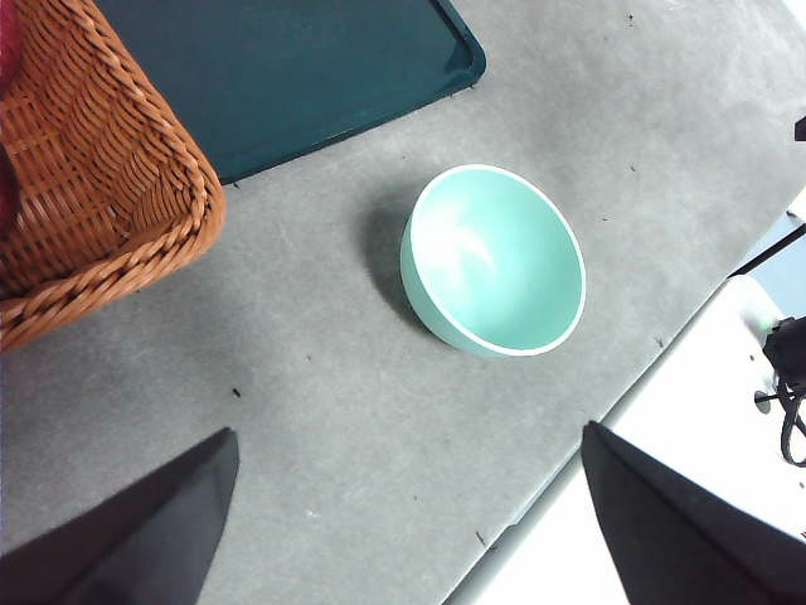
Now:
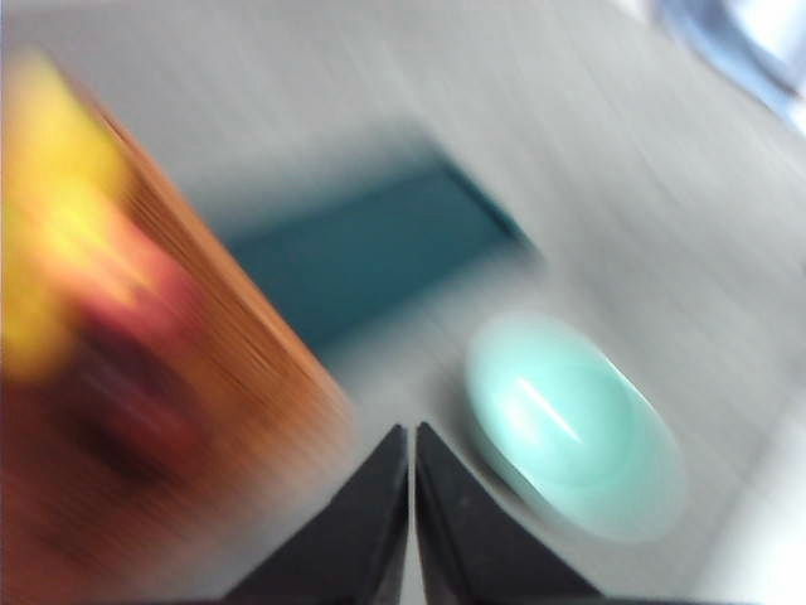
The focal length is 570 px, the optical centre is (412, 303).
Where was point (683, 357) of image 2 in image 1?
[614, 200]
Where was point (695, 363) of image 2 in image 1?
[625, 208]
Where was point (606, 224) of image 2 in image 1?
[561, 38]
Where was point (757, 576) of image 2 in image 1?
[645, 419]
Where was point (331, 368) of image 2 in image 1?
[221, 162]
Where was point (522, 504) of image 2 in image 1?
[431, 338]
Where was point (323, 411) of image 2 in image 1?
[204, 211]
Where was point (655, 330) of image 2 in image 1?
[592, 168]
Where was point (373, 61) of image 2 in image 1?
out of view
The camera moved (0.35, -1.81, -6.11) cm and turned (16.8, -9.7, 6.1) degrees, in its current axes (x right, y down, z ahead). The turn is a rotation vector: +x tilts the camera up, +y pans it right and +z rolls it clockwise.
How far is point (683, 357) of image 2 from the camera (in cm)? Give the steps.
In image 1: (614, 200)
Lens distortion: small
Without the rotation = (614, 200) rotated by (-16.8, 9.7, -6.1) degrees = (723, 340)
Disparity in x = 723 − 683 = 40 px
Pixels from centre = 723 − 412 = 311 px
Depth = (focal length × move right − pixels from centre × move ahead) / disparity = (570 × 0.35 − 311 × (-6.11)) / 40 = (199.5 − (-1900.21)) / 40 = 2099.71 / 40 = 52.5 cm
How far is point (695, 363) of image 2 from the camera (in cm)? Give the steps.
In image 1: (625, 208)
Lens distortion: small
Without the rotation = (625, 208) rotated by (-16.8, 9.7, -6.1) degrees = (737, 346)
Disparity in x = 737 − 695 = 42 px
Pixels from centre = 737 − 412 = 325 px
Depth = (focal length × move right − pixels from centre × move ahead) / disparity = (570 × 0.35 − 325 × (-6.11)) / 42 = (199.5 − (-1985.75)) / 42 = 2185.25 / 42 = 52.0 cm
